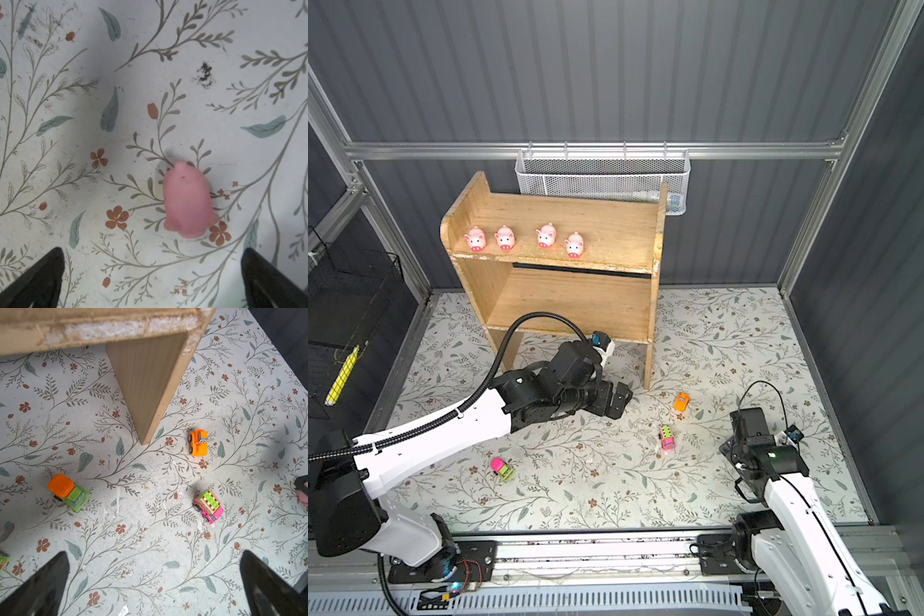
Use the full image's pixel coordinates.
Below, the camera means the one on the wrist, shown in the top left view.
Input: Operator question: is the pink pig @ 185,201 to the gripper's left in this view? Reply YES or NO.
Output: NO
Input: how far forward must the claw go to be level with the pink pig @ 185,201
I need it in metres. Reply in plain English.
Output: The remaining forward travel before the fingers are even with the pink pig @ 185,201 is 0.022 m.
